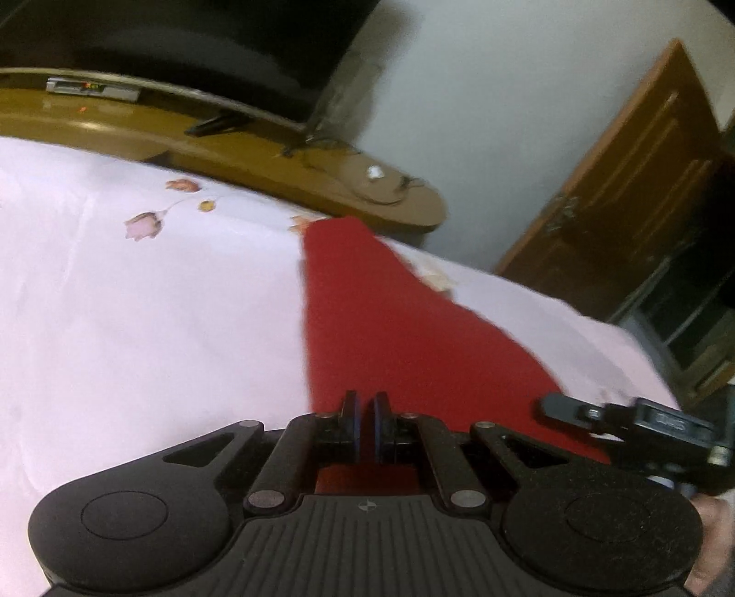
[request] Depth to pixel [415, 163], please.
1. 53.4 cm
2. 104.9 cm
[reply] 2.
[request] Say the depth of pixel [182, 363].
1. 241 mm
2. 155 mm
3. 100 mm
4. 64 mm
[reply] 2.
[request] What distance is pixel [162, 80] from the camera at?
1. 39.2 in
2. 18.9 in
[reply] 2.
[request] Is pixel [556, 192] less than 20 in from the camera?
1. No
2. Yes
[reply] 1.
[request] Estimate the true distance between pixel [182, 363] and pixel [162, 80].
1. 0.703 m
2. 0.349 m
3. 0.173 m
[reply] 1.
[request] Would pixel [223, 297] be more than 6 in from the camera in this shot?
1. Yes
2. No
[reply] 1.
